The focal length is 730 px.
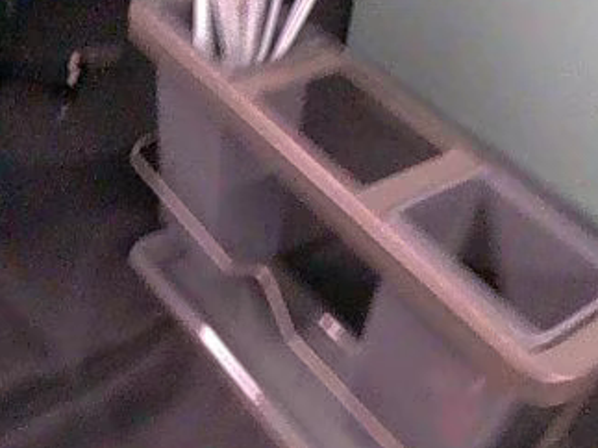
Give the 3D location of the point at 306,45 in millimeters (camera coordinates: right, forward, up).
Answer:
(3, 305, 73)

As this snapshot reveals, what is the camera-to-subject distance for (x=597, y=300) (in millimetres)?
216

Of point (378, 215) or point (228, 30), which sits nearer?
point (378, 215)

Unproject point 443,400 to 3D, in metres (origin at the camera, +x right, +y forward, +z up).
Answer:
(0.049, 0.246, -0.060)

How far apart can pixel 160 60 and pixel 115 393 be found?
0.16 meters

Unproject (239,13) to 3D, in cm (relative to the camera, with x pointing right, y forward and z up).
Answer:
(-2.4, 29.5, 8.3)

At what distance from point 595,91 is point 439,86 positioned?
0.21 metres

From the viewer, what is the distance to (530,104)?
87.4 cm

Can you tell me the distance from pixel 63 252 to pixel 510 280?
0.862 feet

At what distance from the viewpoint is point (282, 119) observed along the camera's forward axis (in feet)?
0.89

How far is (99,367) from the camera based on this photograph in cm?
36.2

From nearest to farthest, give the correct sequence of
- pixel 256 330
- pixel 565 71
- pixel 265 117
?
pixel 265 117 → pixel 256 330 → pixel 565 71

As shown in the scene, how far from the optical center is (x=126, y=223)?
1.453ft

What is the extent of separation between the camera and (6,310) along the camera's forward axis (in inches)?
14.96

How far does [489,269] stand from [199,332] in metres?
0.16

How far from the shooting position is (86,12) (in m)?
0.65

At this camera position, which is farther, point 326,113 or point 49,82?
point 49,82

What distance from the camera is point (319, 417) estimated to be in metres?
0.35

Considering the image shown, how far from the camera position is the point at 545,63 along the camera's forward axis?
0.84m

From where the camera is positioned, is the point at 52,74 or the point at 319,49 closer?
the point at 319,49

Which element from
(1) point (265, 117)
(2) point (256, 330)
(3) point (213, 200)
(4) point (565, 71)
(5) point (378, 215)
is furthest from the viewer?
(4) point (565, 71)

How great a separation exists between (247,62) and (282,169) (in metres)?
0.06

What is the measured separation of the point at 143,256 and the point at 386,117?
181 millimetres
